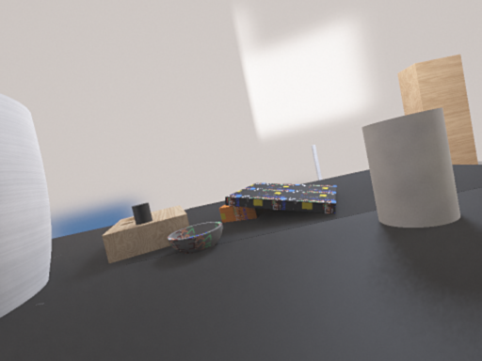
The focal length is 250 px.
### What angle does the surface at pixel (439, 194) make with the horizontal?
90 deg

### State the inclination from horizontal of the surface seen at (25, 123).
90 deg

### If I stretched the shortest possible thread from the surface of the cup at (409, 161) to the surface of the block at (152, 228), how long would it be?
7.4 in

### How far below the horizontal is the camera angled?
3 deg

